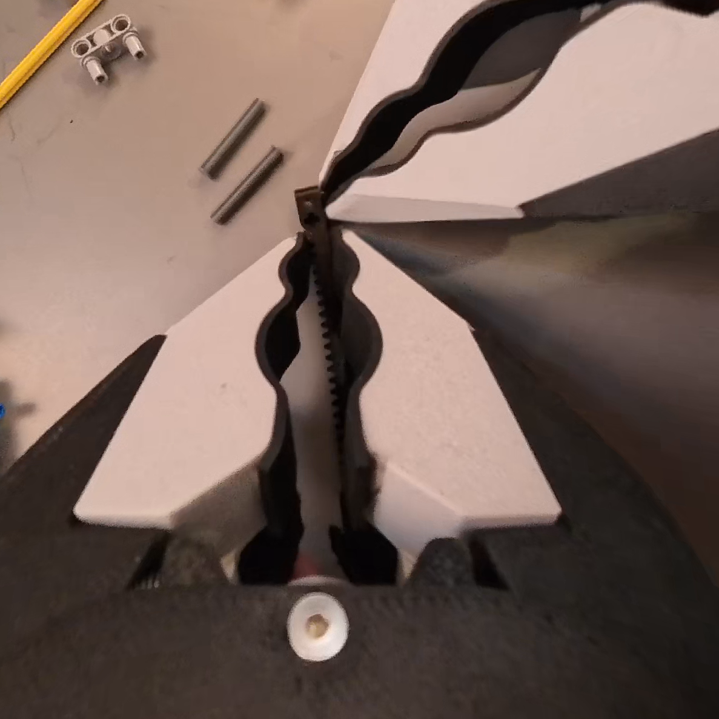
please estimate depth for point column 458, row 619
2.2 inches
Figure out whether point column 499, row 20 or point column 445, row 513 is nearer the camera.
Point column 445, row 513
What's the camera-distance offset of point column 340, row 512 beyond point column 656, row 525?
3.1 inches
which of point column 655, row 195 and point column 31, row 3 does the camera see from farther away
Point column 31, row 3
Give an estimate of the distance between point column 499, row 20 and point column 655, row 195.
2.0 inches
